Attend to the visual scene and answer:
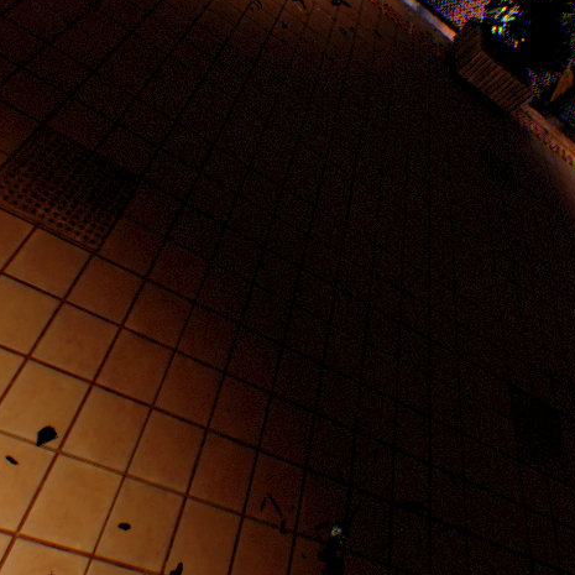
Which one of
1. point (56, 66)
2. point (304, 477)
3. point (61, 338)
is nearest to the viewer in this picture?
point (61, 338)

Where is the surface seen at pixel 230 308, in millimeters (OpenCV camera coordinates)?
(-333, 116, 2232)

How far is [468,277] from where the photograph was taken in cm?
370

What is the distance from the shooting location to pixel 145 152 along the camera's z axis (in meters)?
2.35

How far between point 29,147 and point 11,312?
3.04 ft

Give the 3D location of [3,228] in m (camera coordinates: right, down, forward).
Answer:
(-1.34, -0.28, 1.74)

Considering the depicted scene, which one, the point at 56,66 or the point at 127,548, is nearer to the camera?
the point at 127,548

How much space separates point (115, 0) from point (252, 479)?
3.34 metres

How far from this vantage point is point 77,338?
173cm

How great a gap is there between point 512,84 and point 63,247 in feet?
19.9

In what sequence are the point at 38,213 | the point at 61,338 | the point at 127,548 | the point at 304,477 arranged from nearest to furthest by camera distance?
the point at 127,548 < the point at 61,338 < the point at 38,213 < the point at 304,477

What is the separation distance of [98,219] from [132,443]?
114cm

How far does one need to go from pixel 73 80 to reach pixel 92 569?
2.53 metres

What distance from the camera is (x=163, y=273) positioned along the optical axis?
2.09 meters

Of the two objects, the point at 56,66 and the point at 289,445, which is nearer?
the point at 289,445

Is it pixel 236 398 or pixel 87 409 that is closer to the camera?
pixel 87 409

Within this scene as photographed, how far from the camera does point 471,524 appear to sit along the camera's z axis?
8.31 feet

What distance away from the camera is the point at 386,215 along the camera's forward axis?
3433 millimetres

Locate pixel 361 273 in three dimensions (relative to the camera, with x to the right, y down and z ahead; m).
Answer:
(0.53, -0.10, 2.95)

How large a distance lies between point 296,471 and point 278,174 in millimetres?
1981

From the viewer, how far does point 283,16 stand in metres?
3.96

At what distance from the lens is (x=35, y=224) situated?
1.82m

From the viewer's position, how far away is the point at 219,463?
186 centimetres
